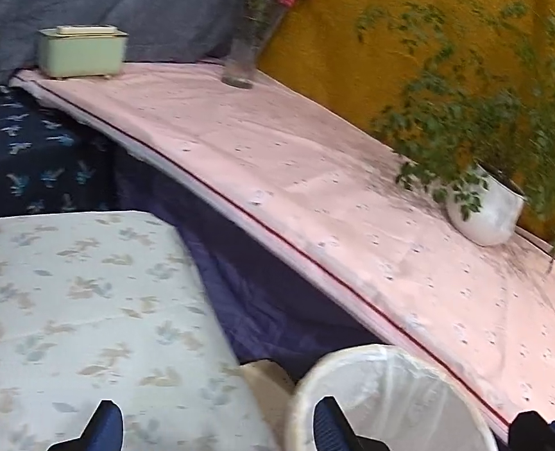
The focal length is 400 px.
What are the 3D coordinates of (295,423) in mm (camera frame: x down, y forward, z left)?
(159, 292, -18)

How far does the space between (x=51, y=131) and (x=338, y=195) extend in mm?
566

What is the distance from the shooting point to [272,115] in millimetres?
939

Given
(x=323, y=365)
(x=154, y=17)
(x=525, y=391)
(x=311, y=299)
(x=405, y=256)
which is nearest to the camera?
(x=323, y=365)

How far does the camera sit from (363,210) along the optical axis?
0.639 meters

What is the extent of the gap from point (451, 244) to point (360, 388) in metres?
0.372

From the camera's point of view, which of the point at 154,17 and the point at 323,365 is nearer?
the point at 323,365

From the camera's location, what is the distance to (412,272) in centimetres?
53.3

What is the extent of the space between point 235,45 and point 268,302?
76.0 cm

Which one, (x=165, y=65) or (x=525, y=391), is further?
(x=165, y=65)

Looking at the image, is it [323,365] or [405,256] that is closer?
[323,365]

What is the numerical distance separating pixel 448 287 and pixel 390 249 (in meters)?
0.105

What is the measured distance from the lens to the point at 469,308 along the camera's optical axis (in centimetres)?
51.4

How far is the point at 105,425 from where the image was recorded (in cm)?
8.9

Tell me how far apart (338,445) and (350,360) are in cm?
30.8

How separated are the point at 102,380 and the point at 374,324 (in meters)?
0.304

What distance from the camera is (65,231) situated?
408 millimetres

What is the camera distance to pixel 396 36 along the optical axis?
0.938 m

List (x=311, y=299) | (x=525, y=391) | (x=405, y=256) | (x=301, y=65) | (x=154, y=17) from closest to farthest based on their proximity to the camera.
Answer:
(x=525, y=391)
(x=405, y=256)
(x=311, y=299)
(x=154, y=17)
(x=301, y=65)

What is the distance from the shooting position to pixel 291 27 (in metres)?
1.113

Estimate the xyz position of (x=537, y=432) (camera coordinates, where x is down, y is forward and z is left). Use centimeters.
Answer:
(7.2, 11.5, -10.7)

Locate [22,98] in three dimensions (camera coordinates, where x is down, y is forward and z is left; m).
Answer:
(-0.347, 0.795, 0.603)

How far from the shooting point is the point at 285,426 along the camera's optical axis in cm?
29.2
